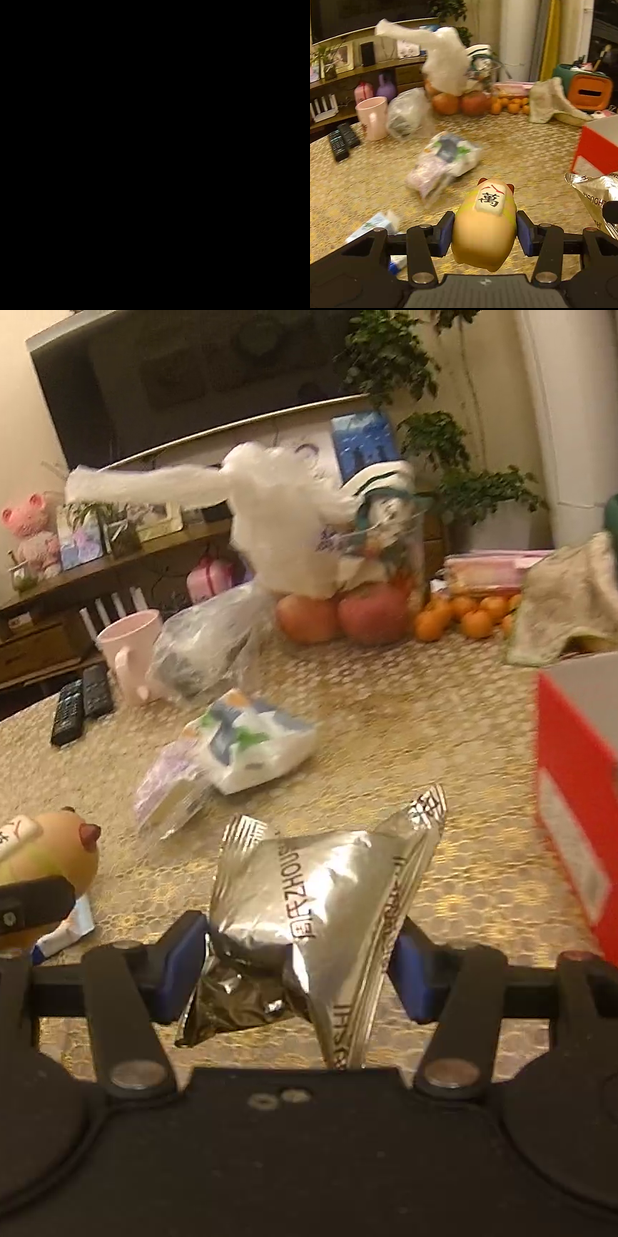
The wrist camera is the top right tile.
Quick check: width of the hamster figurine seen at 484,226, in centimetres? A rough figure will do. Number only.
4
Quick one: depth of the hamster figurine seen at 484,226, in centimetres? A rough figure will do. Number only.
12
